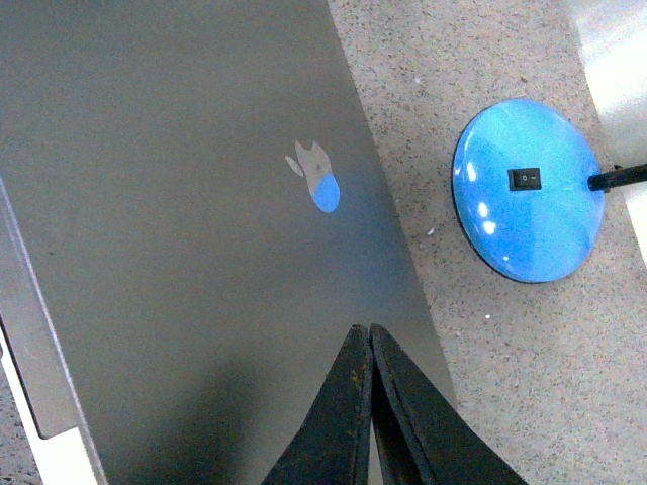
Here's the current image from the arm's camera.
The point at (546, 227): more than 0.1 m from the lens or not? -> yes
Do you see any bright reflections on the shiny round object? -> Yes, there are small bright highlights on its glossy surface.
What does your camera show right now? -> A dark pointed gripper reaches over a dark grey panel with a small blue and grey mark on it, next to a shiny blue disc on a speckled grey surface.
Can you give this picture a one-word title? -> Workspace
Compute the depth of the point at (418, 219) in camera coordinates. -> 0.270 m
